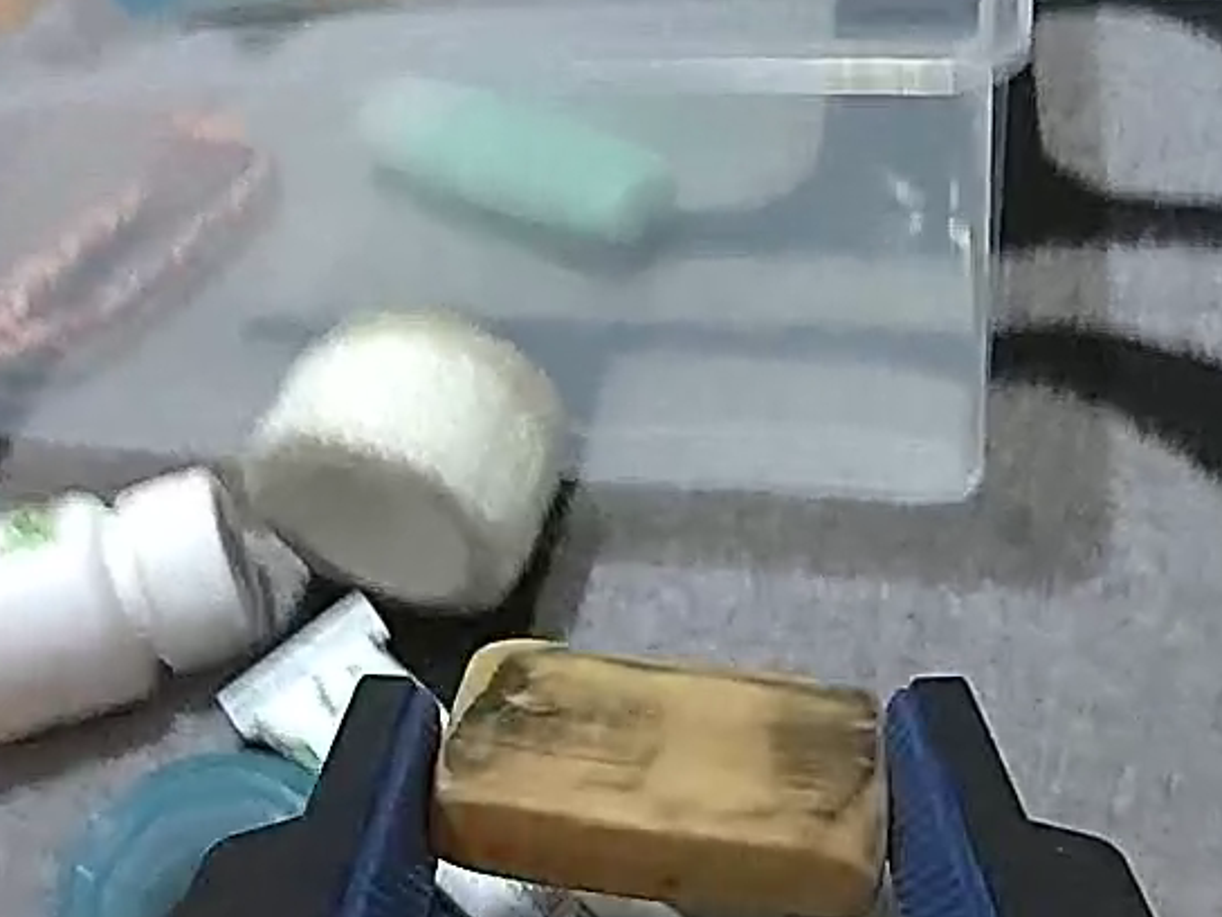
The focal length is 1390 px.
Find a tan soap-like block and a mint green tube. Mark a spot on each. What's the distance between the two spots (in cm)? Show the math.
Tan soap-like block: at (668, 769), depth ~ 11.8 cm
Mint green tube: at (520, 160), depth ~ 16.1 cm
Difference across the image ~ 6.2 cm
Depth difference = 16.1 - 11.8 = 4.3 cm
Total distance = sqrt(difference across the image**2 + depth difference**2) = sqrt(6.2**2 + 4.3**2) = 7.5 cm
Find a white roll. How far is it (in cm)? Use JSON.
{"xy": [409, 446], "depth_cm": 16.6}
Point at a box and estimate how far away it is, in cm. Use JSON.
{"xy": [991, 59], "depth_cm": 13.7}
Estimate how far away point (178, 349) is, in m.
0.20
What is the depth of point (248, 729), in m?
0.17
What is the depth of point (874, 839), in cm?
11.3
